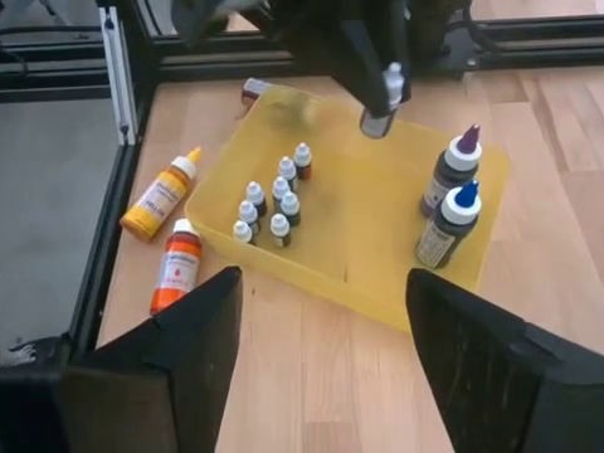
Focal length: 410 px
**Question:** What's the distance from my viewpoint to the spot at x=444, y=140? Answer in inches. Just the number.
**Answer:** 15.9

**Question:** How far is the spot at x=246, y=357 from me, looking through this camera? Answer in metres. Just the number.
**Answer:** 0.358

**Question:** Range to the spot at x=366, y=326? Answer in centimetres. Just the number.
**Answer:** 37.0

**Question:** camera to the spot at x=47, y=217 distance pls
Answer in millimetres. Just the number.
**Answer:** 1449

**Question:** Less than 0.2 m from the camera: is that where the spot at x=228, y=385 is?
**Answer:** yes

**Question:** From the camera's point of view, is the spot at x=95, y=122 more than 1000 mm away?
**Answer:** yes

